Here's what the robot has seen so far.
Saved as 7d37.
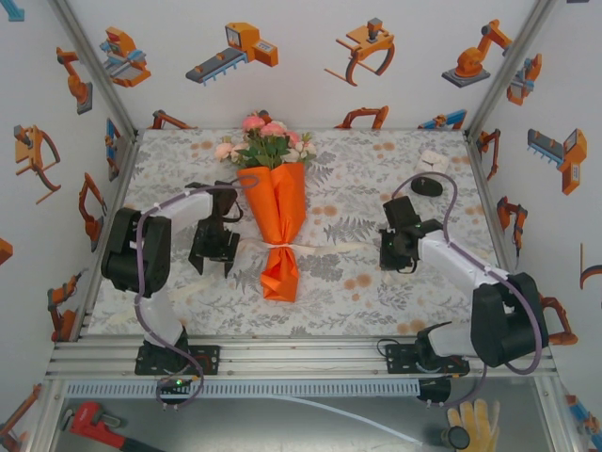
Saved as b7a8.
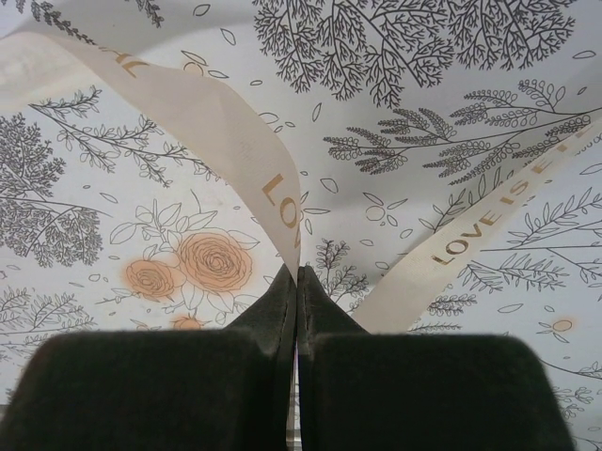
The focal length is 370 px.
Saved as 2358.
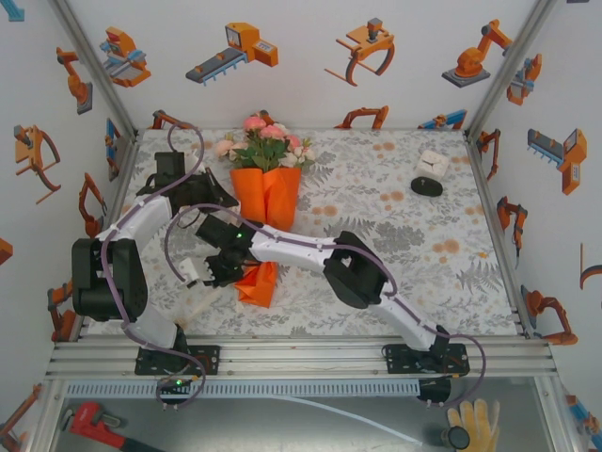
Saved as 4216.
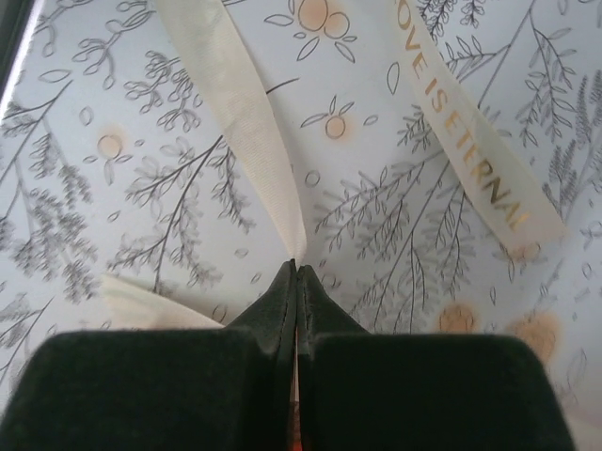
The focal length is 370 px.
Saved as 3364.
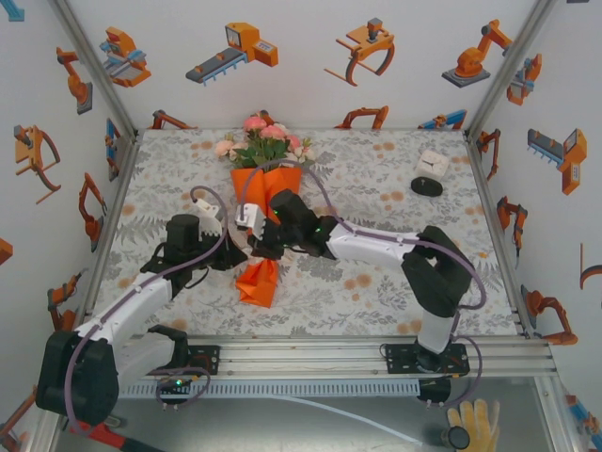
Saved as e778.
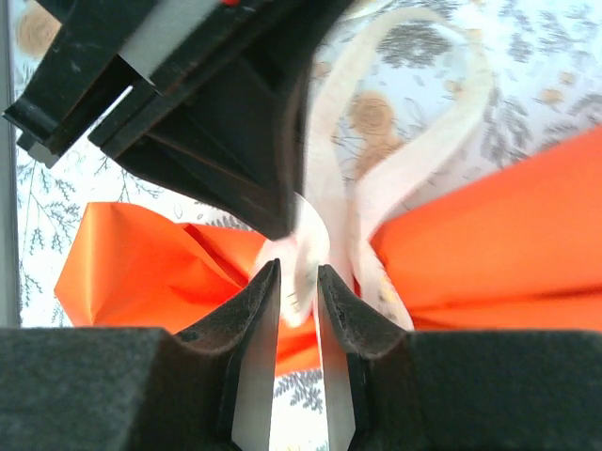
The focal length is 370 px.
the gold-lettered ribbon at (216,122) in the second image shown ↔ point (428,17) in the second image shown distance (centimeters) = 8
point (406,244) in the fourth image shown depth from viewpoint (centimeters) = 16
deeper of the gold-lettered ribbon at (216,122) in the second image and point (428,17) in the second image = gold-lettered ribbon at (216,122) in the second image
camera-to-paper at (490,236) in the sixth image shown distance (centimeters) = 18
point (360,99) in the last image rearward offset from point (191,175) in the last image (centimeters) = 12
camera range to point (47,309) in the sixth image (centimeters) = 24
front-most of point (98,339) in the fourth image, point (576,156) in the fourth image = point (98,339) in the fourth image
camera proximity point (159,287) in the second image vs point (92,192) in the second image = point (92,192) in the second image
